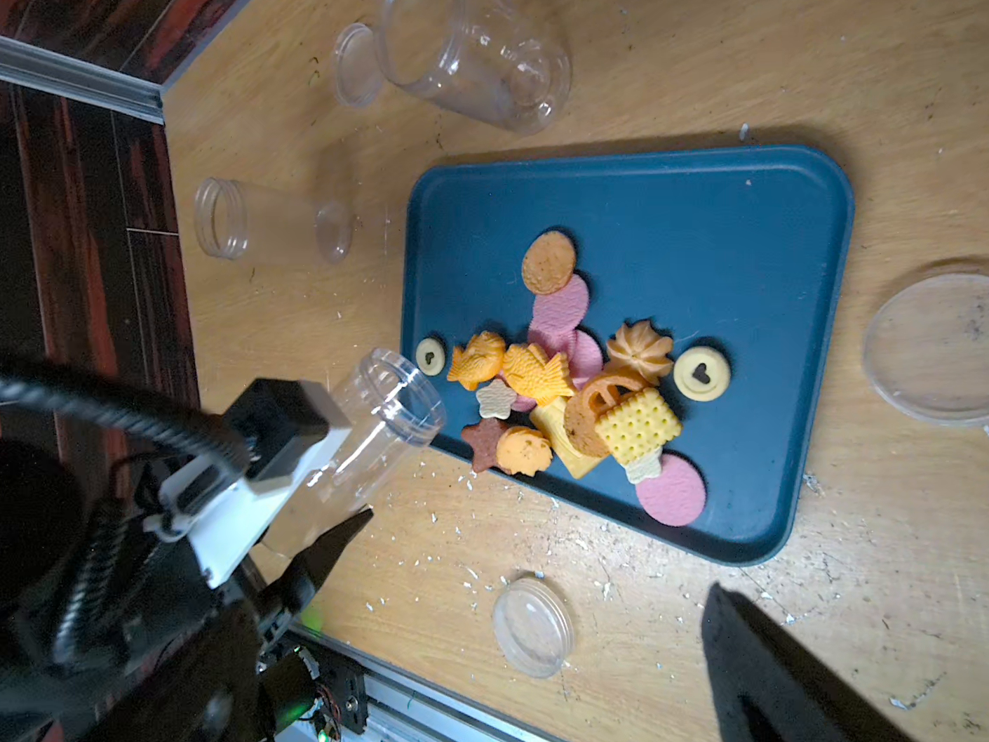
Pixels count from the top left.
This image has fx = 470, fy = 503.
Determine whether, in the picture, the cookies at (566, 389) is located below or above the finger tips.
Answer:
Above.
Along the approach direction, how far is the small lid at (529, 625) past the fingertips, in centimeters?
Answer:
18.4 centimeters.
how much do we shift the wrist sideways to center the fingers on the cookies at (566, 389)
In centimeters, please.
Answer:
5.8 centimeters to the right.
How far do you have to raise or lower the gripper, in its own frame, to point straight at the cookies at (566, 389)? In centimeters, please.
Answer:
7.3 centimeters down.
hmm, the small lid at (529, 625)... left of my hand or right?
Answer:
Right.
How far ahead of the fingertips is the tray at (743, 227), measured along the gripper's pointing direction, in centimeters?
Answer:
20.3 centimeters.
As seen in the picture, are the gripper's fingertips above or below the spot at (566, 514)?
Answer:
Below.
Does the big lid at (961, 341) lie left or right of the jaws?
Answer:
Right.
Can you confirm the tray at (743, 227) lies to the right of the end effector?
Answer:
Yes.
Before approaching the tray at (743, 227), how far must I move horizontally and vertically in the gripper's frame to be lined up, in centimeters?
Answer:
14.7 centimeters to the right; 2.9 centimeters up.
